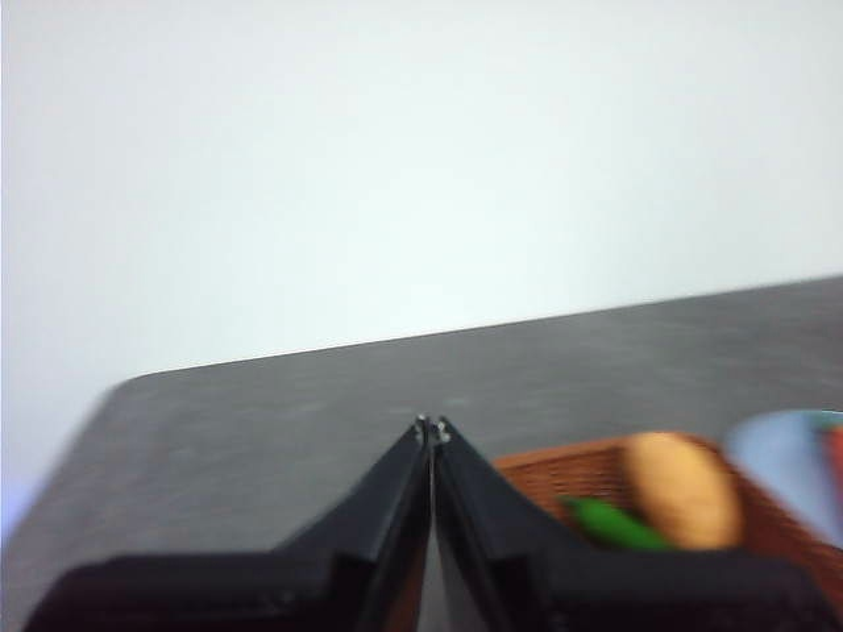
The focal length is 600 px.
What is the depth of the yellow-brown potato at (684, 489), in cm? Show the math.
True span ~ 7.3 cm
Edges: (634, 505), (730, 475)
Span in the image = sqrt((730 - 634)**2 + (505 - 475)**2) = 101 px
Depth = focal length * true span / span in the image = 600 * 7.3 / 101 = 43.4 cm
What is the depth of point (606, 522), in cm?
42.8
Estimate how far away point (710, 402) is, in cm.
62.8
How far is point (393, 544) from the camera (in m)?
0.083
